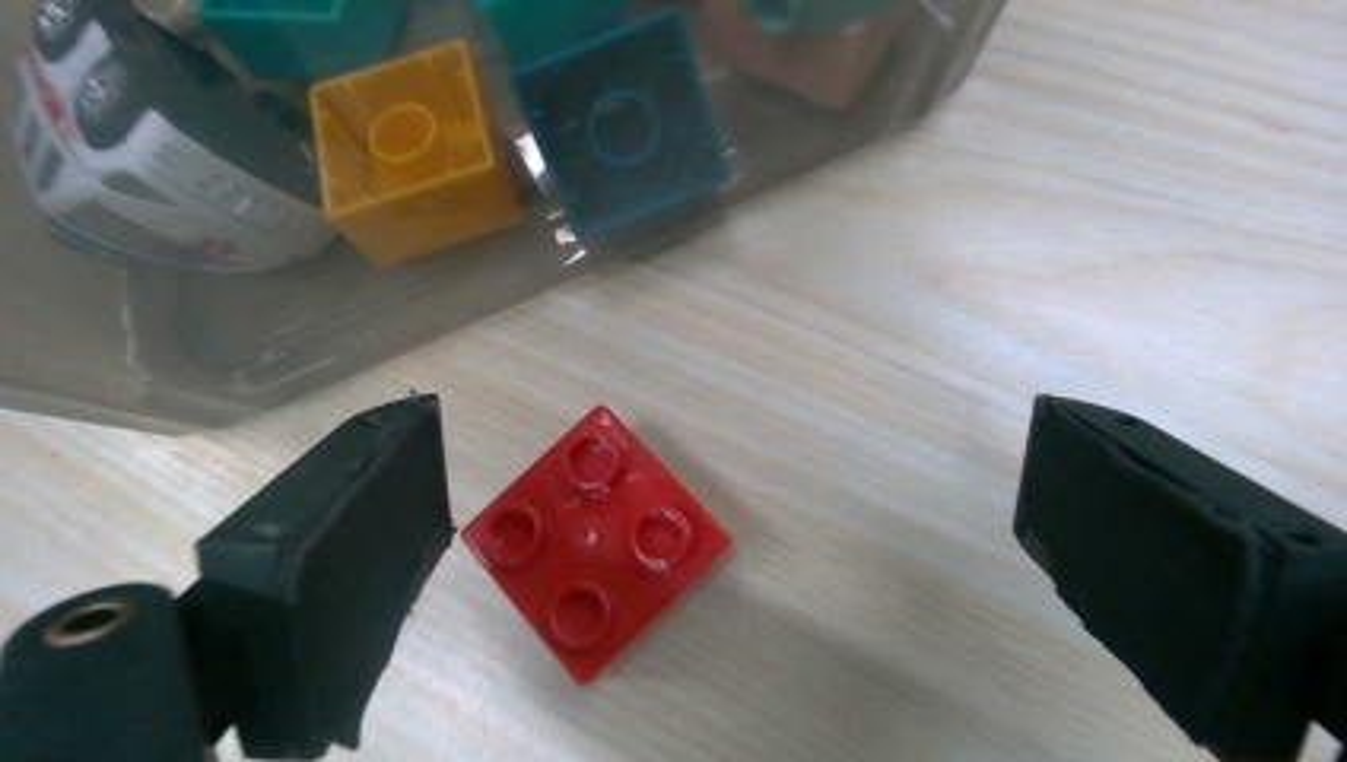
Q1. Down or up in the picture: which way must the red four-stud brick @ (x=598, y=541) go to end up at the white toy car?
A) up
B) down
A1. A

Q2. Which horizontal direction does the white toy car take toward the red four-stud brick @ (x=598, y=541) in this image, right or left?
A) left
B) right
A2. B

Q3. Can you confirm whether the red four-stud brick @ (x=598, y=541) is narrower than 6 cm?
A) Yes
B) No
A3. A

